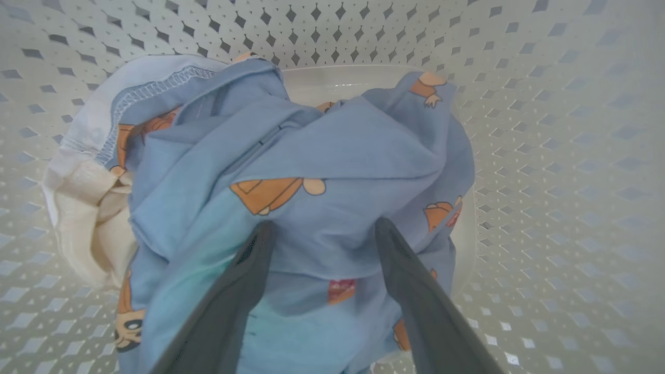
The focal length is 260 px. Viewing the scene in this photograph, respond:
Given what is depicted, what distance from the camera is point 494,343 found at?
0.442ft

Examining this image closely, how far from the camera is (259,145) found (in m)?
0.095

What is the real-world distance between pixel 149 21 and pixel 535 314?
0.755ft

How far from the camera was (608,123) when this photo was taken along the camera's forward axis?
0.096 meters

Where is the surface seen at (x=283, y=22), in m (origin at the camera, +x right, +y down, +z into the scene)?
(-0.022, -0.076, 0.121)

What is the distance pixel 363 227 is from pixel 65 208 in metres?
0.144

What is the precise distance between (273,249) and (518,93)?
137 millimetres

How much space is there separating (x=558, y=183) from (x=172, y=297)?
0.170 metres

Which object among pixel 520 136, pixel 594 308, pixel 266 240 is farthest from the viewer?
pixel 520 136

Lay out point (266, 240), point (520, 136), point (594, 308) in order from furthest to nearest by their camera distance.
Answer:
point (520, 136), point (594, 308), point (266, 240)

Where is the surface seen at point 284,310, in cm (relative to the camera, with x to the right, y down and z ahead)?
(-1.6, 4.5, 9.0)

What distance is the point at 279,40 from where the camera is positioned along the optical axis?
0.431ft

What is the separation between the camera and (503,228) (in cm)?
16.0

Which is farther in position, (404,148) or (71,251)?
(71,251)

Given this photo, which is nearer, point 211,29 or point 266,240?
point 266,240

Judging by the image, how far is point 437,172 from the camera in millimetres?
97

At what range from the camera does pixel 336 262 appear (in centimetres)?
9.0

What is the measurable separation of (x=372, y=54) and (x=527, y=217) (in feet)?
0.426

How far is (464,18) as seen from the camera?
122 millimetres

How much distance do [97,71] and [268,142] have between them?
9.4 centimetres

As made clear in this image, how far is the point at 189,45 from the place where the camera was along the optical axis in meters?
0.120

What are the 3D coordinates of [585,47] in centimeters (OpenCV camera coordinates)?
(9.9, -5.3, 9.5)
